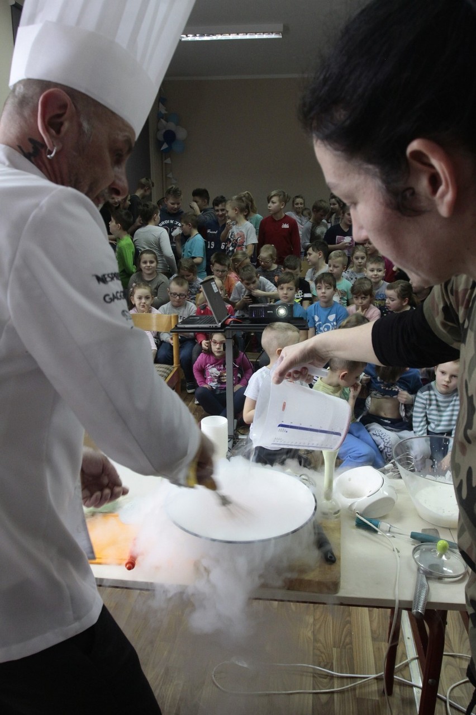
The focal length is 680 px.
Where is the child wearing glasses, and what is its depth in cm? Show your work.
Position in the image: (186, 338)
Edge pixels: (176, 276), (190, 394)
Span in the image = sqrt((190 - 176)^2 + (394 - 276)^2) = 119 px
True span ≈ 71.3 cm
Distance = focal length * true span / span in the image = 680 * 71.3 / 119 = 407.4 cm
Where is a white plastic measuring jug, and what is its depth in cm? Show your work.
Position in the image: (299, 416)
Edge pixels: (255, 411), (350, 422)
Span in the image = sqrt((350 - 255)^2 + (422 - 411)^2) = 96 px
True span ≈ 19.5 cm
Distance = focal length * true span / span in the image = 680 * 19.5 / 96 = 138.1 cm
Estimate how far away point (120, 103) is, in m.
1.038
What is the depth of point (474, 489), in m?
0.968
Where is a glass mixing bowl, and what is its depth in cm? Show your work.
Position in the image: (428, 478)
Edge pixels: (413, 437), (447, 528)
Span in the image = sqrt((447 - 413)^2 + (528 - 437)^2) = 97 px
True span ≈ 22.0 cm
Distance = focal length * true span / span in the image = 680 * 22.0 / 97 = 154.2 cm
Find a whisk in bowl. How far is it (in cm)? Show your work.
Position in the image: (219, 494)
Edge pixels: (188, 471), (245, 515)
Span in the image = sqrt((245 - 188)^2 + (515 - 471)^2) = 72 px
True span ≈ 13.9 cm
Distance = focal length * true span / span in the image = 680 * 13.9 / 72 = 131.3 cm
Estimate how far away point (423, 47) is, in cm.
75.6
